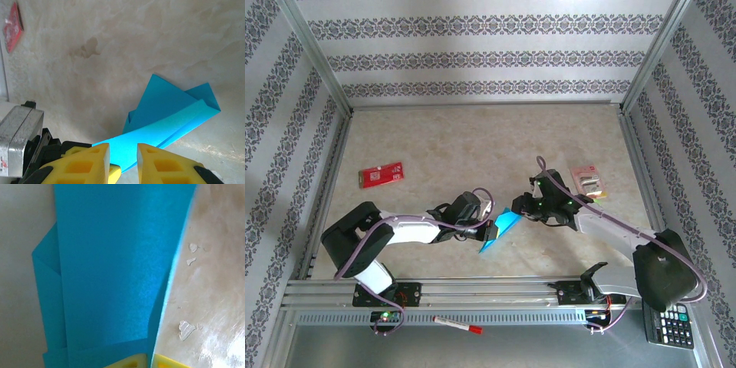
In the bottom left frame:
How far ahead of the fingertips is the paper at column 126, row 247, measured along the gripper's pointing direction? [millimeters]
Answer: Something like 47 millimeters.
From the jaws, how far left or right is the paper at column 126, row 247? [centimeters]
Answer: Best guess: 1.1 centimeters to the left.
